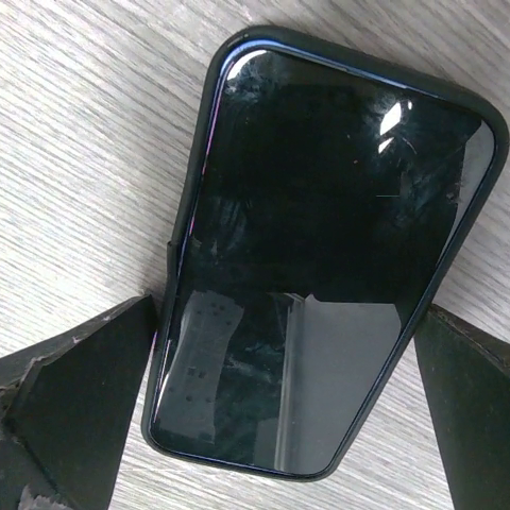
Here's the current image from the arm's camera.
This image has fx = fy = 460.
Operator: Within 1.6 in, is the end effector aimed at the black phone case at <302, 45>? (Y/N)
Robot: N.
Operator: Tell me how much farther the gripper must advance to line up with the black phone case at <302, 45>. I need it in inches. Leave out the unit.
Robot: 0.8
